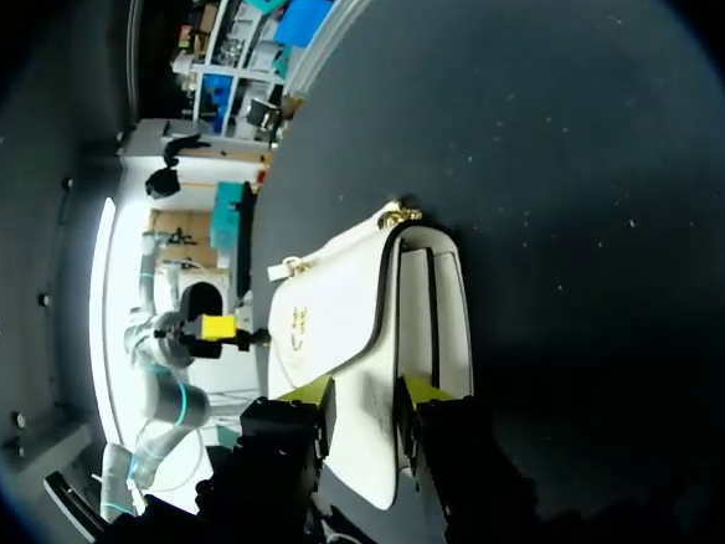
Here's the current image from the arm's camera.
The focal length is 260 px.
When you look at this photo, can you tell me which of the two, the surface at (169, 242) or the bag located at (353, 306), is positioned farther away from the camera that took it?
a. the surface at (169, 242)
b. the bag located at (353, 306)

a

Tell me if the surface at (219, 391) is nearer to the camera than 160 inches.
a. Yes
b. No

a

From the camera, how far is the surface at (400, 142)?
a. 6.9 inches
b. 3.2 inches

a

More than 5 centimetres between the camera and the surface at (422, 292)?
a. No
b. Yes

b

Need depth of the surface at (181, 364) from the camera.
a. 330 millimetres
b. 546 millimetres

a

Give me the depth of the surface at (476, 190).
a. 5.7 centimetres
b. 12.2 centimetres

b

